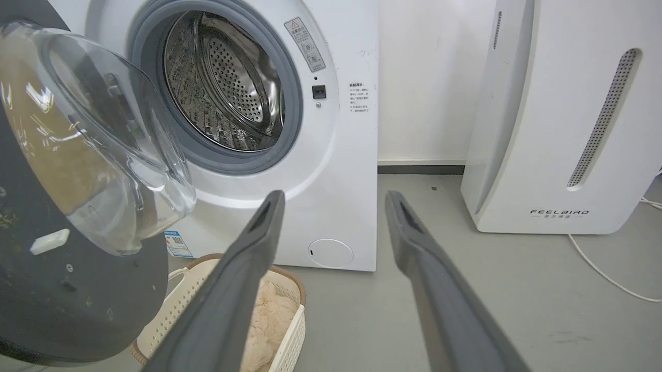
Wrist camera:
depth of point x=520, y=96 = 531 millimeters
Euclidean point x=520, y=96–point x=332, y=273 = 607 millimeters
camera depth of point x=387, y=47 = 782 millimeters
point x=196, y=239 camera depth = 691 millimeters
